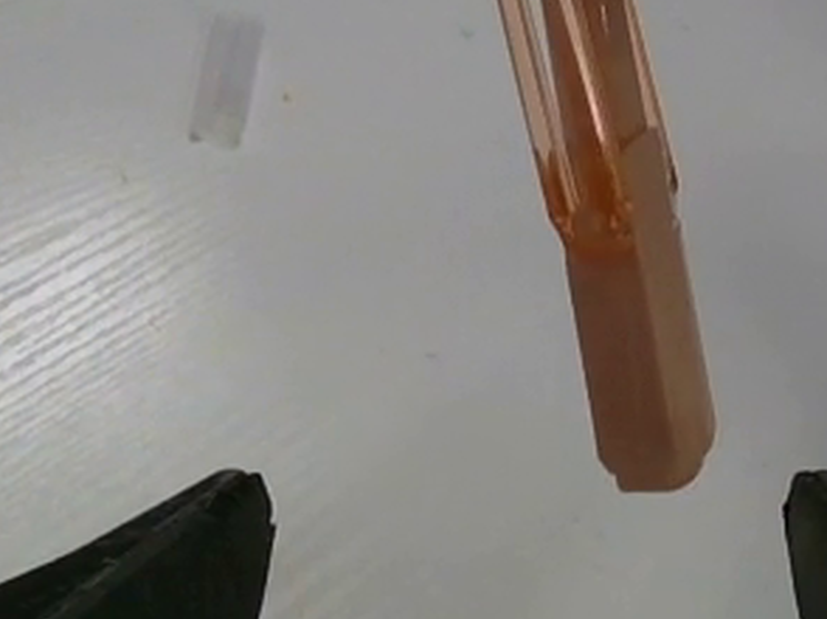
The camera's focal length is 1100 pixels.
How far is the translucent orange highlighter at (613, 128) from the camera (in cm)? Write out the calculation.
Actual size ≈ 1.6 cm
Edges: (533, 146), (659, 118)
Size in the image = √((659 − 533)² + (146 − 118)²) = 129 px
Depth = focal length × actual size / size in the image = 1100 × 1.6 / 129 = 13.6 cm
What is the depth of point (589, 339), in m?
0.146
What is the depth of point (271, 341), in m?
0.303
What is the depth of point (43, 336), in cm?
27.0
